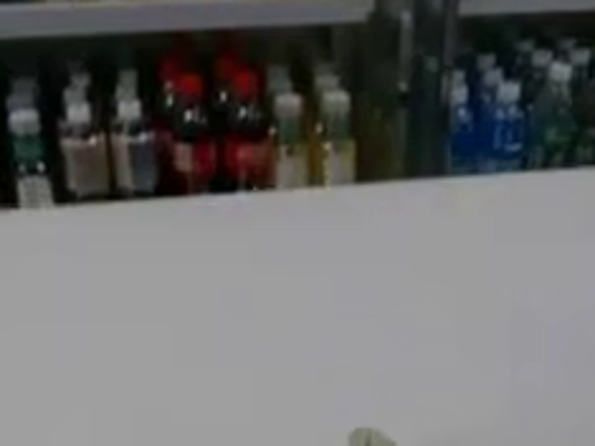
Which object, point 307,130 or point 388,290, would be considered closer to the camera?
point 388,290

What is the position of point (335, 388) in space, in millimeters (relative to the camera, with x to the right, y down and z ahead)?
(16, 67, 331)

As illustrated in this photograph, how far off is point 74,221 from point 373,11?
781 mm

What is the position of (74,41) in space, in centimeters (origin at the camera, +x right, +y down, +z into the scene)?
(-34.0, -27.6, 132.1)

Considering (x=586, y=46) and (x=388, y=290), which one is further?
(x=586, y=46)

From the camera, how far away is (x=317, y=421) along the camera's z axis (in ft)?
1.034

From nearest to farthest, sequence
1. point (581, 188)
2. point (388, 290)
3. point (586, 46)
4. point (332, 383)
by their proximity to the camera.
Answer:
point (332, 383) < point (388, 290) < point (581, 188) < point (586, 46)

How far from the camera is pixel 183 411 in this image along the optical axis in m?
0.319

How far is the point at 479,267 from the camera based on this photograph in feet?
1.337

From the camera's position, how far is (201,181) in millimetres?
1211

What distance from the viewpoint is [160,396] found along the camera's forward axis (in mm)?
327

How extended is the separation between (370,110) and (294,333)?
0.874 meters

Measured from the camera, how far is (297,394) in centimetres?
32.8

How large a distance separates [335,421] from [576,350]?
113mm

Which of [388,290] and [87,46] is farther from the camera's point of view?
[87,46]

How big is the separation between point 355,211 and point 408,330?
108 mm

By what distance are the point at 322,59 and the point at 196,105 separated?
0.254 metres

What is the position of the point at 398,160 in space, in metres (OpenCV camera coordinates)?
(0.144, -0.085, 1.176)

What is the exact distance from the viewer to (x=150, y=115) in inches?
47.32

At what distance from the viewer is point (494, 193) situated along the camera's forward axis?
1.561 ft

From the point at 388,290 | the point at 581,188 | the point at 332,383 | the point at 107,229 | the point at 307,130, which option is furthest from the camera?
the point at 307,130

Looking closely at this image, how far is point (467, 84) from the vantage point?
133.0cm

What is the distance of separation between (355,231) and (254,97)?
763mm
